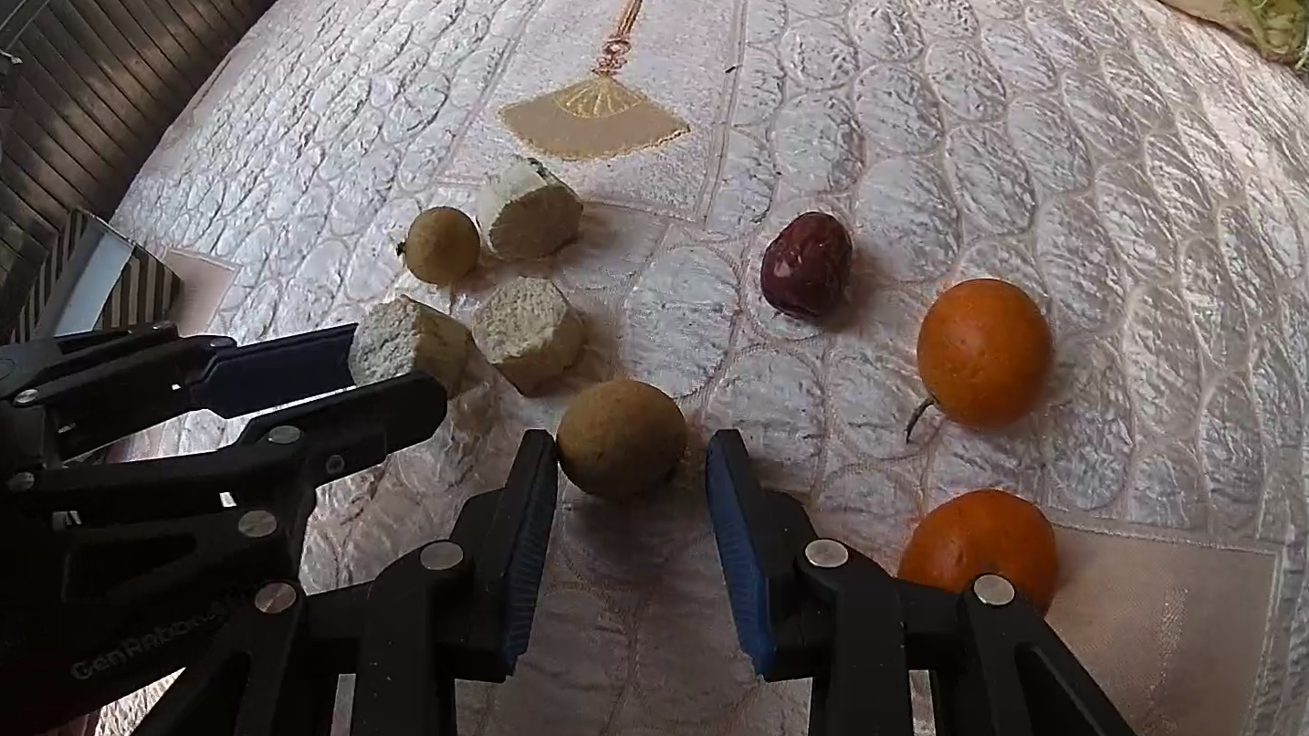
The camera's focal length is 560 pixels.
A gripper closing on the brown round fruit needs an opening of about 27 mm.
